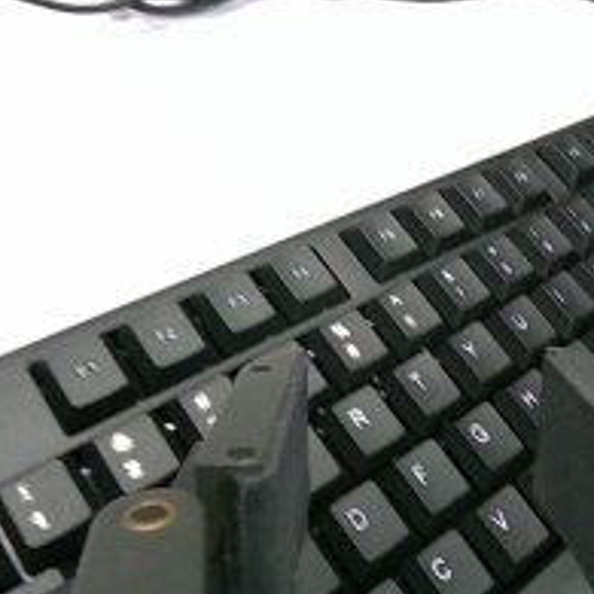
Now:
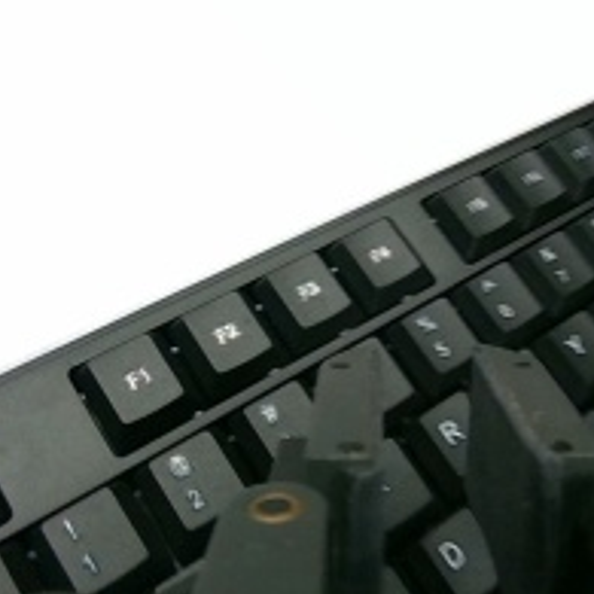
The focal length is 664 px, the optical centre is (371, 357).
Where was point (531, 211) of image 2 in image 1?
[435, 241]
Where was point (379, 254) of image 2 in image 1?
[301, 274]
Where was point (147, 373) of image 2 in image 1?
[96, 365]
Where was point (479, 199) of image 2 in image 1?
[390, 231]
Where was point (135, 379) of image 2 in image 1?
[85, 370]
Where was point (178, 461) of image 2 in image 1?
[120, 439]
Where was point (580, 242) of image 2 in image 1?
[477, 266]
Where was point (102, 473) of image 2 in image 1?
[53, 449]
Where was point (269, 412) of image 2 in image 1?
[201, 400]
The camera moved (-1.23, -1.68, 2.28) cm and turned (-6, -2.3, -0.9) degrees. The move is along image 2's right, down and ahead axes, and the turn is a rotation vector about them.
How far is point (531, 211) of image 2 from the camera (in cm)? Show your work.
In image 1: (435, 241)
Lens distortion: small
Corrected for the turn = (435, 241) rotated by (6, 2.3, 0.9) degrees = (466, 168)
Disparity in x = 466 - 531 = -65 px
Pixels from centre = 466 - 371 = 95 px
Depth = (focal length * move right - pixels from centre * move ahead) / disparity = (664 * (-1.23) - 95 * 2.28) / (-65) = (-816.72 - 216.6) / (-65) = -1033.32 / (-65) = 15.9 cm
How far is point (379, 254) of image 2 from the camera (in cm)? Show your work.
In image 1: (301, 274)
Lens distortion: small
Corrected for the turn = (301, 274) rotated by (6, 2.3, 0.9) degrees = (329, 202)
Disparity in y = 202 - 254 = -52 px
Pixels from centre = 202 - 357 = -155 px
Depth = (focal length * move down - pixels from centre * move ahead) / disparity = (664 * (-1.68) - (-155) * 2.28) / (-52) = (-1115.52 - (-353.4)) / (-52) = -762.12 / (-52) = 14.7 cm
